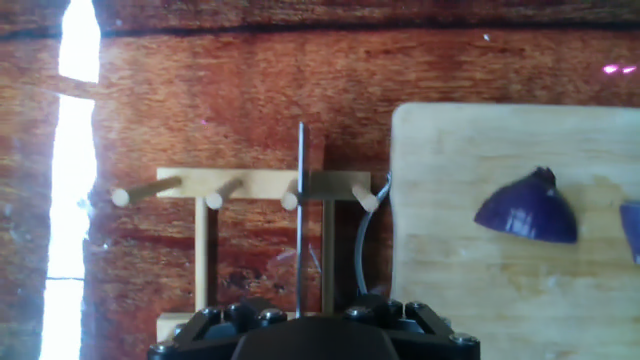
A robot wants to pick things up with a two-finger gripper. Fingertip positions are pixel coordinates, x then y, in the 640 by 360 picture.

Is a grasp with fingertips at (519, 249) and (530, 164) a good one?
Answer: Yes

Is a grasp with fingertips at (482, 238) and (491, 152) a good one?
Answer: No

